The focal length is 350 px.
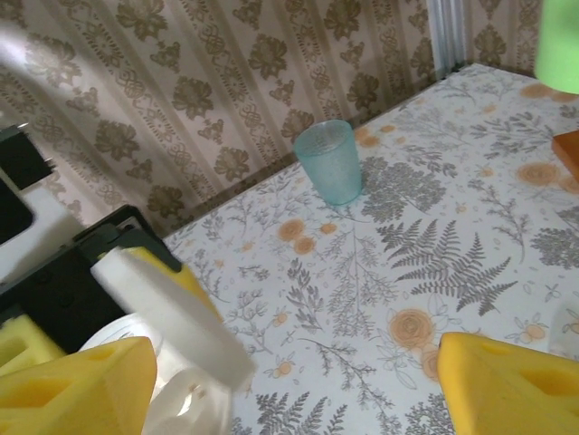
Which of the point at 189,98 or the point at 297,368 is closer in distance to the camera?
the point at 297,368

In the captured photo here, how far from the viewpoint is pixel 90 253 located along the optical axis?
0.156m

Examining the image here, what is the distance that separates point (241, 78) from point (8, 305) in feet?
1.700

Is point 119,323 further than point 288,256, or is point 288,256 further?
point 288,256

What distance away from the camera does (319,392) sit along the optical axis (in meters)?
0.322

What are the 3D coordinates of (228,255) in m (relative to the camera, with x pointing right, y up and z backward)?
(-0.092, -0.054, -0.510)

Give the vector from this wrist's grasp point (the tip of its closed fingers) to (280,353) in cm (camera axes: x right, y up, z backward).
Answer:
(-1.4, -10.6, -27.3)

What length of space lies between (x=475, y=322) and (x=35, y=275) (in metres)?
0.327

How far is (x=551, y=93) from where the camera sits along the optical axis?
1.612ft

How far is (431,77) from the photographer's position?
27.82 inches

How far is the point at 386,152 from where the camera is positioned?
0.538 m

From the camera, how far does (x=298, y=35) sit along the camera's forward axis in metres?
0.581

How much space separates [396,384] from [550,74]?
26.3 centimetres

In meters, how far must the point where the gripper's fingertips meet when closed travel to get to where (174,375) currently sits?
0.037

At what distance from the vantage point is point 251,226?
53.5cm

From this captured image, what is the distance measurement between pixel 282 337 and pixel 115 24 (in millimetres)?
479

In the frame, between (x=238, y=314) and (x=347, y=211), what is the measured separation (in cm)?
19.5

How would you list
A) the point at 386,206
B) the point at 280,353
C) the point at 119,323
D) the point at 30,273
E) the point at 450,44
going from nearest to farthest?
the point at 119,323 → the point at 30,273 → the point at 280,353 → the point at 386,206 → the point at 450,44

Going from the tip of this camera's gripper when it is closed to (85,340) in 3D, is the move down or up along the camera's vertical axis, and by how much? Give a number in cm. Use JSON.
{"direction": "down", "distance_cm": 2.2}

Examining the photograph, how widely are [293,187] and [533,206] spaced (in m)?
0.322

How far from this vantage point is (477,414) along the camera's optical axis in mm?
76

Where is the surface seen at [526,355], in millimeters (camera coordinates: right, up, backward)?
(50, -30, -75)

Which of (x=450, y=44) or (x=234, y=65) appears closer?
(x=234, y=65)

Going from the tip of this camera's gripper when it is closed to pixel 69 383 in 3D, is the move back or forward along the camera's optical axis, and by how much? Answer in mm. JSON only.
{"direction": "back", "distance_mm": 24}

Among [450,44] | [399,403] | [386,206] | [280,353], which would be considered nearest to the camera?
[399,403]

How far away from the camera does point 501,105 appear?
51.3 cm

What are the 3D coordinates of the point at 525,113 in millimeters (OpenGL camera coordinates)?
(322, 143, -482)
